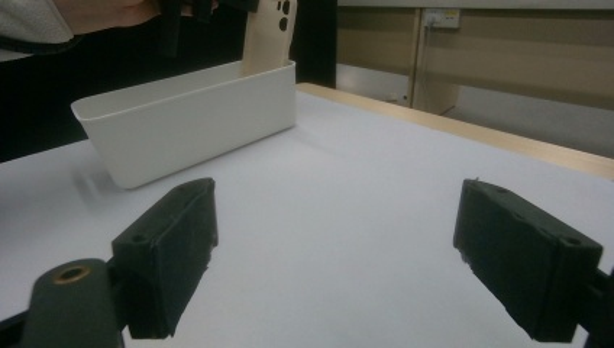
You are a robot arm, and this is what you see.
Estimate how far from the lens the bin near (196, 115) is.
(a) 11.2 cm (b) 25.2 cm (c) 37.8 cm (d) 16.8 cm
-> c
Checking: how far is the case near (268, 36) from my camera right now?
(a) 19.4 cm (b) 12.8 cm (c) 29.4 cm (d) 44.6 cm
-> d
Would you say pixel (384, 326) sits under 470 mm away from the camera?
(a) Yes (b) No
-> a
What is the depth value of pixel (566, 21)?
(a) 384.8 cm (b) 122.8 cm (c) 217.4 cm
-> b
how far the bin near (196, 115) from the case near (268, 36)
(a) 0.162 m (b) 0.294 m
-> a
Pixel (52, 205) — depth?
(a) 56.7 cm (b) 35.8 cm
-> b
